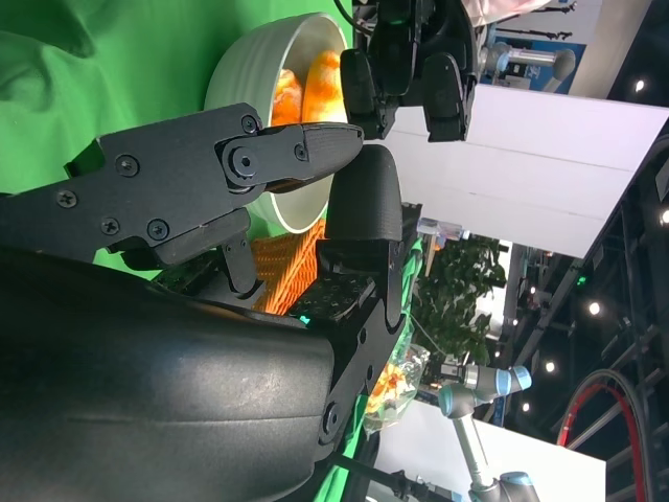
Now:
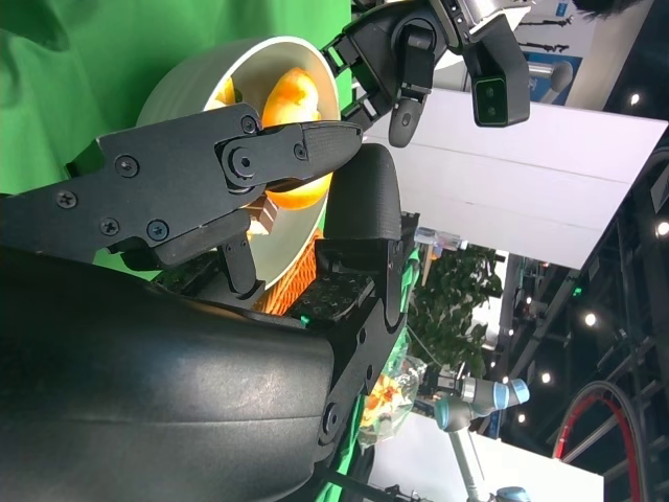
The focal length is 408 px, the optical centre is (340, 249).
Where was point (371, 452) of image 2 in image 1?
[376, 438]
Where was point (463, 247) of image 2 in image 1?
[465, 237]
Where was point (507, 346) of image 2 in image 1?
[511, 336]
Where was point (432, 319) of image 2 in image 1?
[436, 309]
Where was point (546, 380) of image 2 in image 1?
[550, 369]
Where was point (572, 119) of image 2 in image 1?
[574, 108]
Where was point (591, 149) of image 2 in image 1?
[593, 137]
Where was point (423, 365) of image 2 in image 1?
[427, 353]
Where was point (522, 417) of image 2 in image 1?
[526, 406]
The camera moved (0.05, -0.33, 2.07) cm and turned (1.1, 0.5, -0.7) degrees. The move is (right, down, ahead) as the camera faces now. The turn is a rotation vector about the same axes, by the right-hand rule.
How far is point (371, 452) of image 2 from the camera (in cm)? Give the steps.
Match in image 1: (376, 438)
Lens distortion: small
Without the rotation = (376, 438) rotated by (-1.1, -0.5, 0.7) degrees = (370, 448)
Shift in y = 448 - 452 = -4 px, too small to triangulate
Depth by eye ~ 127.0 cm
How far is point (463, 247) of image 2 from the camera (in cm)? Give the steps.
Match in image 1: (465, 237)
Lens distortion: small
Without the rotation = (465, 237) rotated by (-1.1, -0.5, 0.7) degrees = (461, 246)
Shift in x = 461 - 463 = -2 px, too small to triangulate
Depth by eye ~ 136.5 cm
